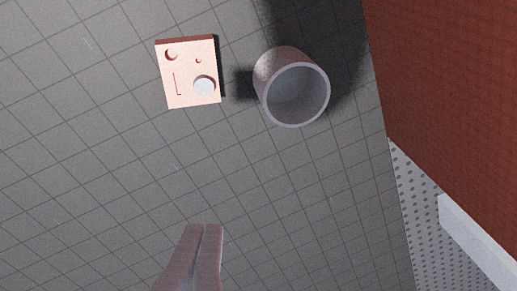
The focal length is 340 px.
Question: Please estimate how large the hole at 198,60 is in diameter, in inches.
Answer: 0.3 in

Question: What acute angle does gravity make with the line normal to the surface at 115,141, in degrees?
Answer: 0 deg

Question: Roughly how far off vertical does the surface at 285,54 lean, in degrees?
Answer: 1 deg

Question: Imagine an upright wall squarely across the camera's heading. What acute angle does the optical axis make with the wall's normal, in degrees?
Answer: 56 deg

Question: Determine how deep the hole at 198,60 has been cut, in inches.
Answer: 0.2 in

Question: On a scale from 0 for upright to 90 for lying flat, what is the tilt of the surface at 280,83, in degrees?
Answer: 90 deg

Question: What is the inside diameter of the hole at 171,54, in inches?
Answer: 0.5 in

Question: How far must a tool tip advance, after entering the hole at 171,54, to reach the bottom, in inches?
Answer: 0.4 in

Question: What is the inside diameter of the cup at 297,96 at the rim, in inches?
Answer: 2.8 in

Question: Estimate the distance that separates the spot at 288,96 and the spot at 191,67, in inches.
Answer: 5.2 in

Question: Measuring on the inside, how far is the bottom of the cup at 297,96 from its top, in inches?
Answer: 2.4 in

